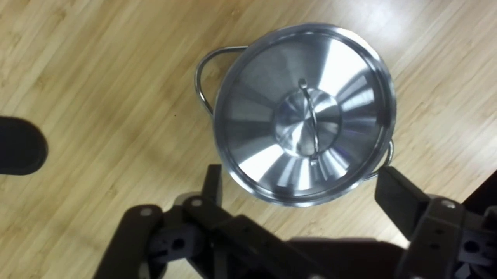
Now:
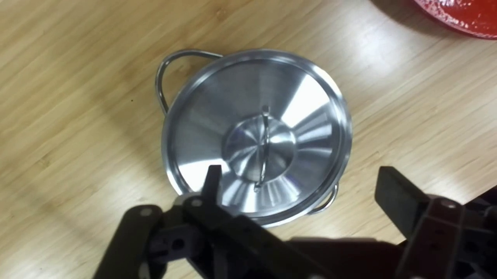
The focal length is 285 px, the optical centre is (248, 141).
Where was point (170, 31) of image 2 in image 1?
[194, 42]
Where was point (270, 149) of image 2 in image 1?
[317, 119]
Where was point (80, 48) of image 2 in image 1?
[122, 80]
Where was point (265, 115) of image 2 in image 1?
[304, 88]
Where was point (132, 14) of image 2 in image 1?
[158, 37]
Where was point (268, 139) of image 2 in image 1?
[313, 110]
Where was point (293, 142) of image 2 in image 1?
[338, 108]
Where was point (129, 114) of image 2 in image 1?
[176, 128]
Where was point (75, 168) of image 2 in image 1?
[140, 191]
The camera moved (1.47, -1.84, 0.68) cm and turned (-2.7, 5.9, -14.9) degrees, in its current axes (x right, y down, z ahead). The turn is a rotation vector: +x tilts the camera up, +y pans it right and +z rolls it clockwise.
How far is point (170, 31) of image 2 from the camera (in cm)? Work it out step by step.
Same point in image 1: (194, 42)
Lens distortion: small
Without the rotation = (194, 42) rotated by (2.7, -5.9, 14.9) degrees = (192, 10)
Disparity in x = 192 − 170 = 22 px
Pixels from centre = 192 − 248 = -56 px
Depth = (focal length × move right − pixels from centre × move ahead) / disparity = (285 × 1.47 − (-56) × 0.68) / 22 = (418.95 − (-38.08)) / 22 = 457.03 / 22 = 20.8 cm
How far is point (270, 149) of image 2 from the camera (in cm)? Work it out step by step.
Same point in image 1: (317, 119)
Lens distortion: small
Without the rotation = (317, 119) rotated by (2.7, -5.9, 14.9) degrees = (292, 121)
Disparity in y = 121 − 149 = -28 px
Pixels from centre = 121 − 141 = -20 px
Depth = (focal length × move down − pixels from centre × move ahead) / disparity = (285 × (-1.84) − (-20) × 0.68) / (-28) = (-524.4 − (-13.6)) / (-28) = -510.8 / (-28) = 18.2 cm
